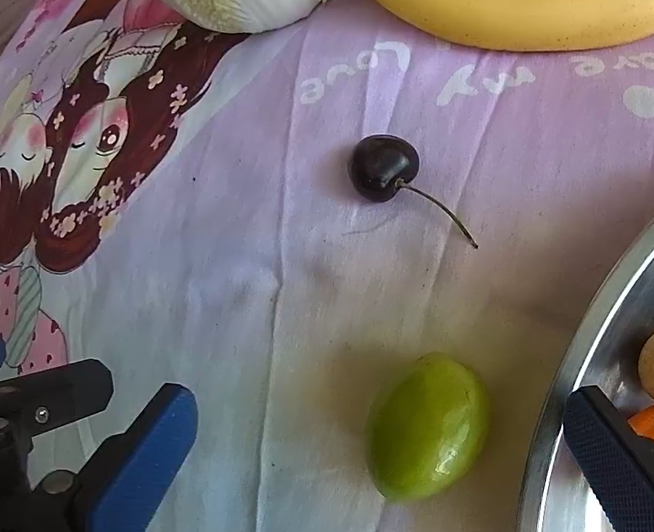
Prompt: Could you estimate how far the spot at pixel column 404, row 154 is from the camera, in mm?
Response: 166 mm

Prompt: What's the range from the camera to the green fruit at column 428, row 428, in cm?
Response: 12.5 cm

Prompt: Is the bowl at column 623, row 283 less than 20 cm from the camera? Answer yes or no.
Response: yes

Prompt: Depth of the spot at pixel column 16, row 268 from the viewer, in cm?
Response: 28.0 cm

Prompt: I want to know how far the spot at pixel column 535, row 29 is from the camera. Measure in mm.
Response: 156 mm

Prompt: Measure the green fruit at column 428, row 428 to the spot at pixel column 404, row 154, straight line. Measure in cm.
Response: 10.1 cm

